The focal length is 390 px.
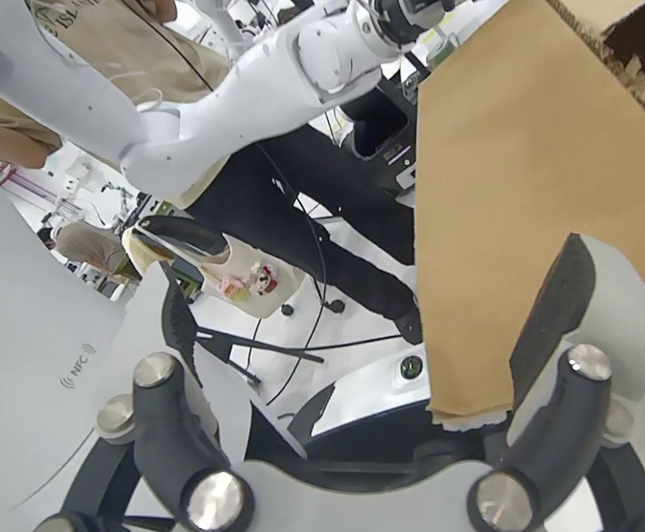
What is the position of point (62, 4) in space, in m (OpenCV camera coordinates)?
(-0.464, -0.456, 0.671)

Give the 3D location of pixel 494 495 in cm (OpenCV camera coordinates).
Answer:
(2.5, 3.3, 5.6)

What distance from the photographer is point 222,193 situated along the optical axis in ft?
2.787

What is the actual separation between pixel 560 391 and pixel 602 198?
108 mm

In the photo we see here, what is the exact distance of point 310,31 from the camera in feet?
1.402

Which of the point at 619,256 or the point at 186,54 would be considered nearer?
the point at 619,256

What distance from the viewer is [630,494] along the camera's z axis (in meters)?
0.069

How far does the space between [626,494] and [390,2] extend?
38.0 centimetres

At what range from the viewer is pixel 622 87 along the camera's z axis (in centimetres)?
14.4

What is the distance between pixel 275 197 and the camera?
899 millimetres

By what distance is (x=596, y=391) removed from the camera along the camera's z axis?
6.5cm

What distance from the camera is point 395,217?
1024 millimetres

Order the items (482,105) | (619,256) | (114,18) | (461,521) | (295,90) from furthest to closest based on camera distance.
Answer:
(114,18) > (295,90) > (482,105) > (619,256) > (461,521)

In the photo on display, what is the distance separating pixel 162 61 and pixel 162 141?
0.246 metres

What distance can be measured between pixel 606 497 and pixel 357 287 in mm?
950

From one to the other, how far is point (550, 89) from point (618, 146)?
60 mm

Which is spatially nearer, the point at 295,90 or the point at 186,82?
the point at 295,90

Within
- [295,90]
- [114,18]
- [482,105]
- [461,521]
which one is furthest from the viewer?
[114,18]

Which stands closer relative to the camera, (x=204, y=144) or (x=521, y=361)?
(x=521, y=361)

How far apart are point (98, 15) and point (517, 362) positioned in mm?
885

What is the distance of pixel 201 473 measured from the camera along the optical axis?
6.8 centimetres

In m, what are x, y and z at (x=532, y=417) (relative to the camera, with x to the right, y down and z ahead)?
(0.038, 0.029, 0.070)

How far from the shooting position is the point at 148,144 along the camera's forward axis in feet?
1.889
